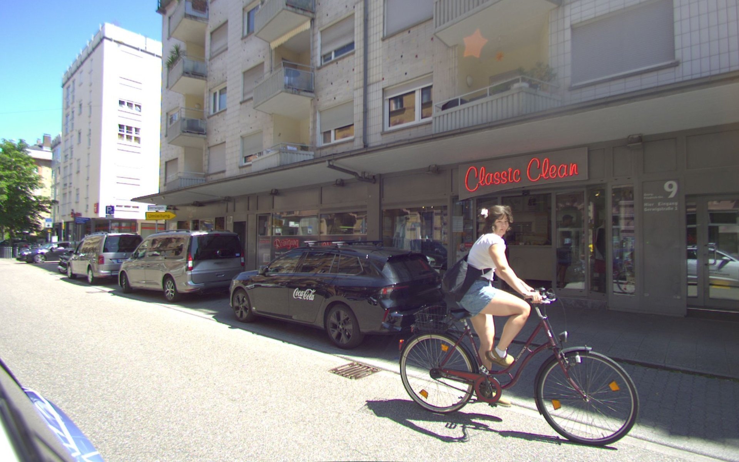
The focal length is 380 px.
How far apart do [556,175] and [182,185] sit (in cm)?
1598

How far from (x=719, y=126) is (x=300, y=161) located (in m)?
10.4

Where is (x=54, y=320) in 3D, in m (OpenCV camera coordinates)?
(-5.84, 1.66, 7.24)

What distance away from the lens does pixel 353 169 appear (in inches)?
444

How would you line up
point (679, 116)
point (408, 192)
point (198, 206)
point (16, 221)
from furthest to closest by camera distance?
point (16, 221)
point (198, 206)
point (408, 192)
point (679, 116)

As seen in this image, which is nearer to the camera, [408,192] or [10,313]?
[10,313]

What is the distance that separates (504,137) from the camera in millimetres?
8075

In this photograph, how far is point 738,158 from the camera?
6.57m

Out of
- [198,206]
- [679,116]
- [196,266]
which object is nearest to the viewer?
[679,116]

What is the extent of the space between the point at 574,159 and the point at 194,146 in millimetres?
18001

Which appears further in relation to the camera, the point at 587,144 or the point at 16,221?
the point at 16,221

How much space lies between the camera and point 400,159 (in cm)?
1002

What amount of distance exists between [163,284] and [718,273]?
1208 centimetres

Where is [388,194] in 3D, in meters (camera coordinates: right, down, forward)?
(0.75, -1.03, 11.59)

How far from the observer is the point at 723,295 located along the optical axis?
6.99m

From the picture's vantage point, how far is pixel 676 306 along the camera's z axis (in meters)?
7.04

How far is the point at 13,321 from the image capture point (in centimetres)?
699

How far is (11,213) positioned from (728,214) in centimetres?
5855

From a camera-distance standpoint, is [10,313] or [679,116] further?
[10,313]

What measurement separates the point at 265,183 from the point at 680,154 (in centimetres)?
1172

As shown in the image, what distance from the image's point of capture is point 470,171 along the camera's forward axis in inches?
385

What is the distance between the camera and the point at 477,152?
915 centimetres

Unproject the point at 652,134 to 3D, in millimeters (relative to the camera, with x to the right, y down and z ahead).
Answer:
(5543, -1781, 7360)
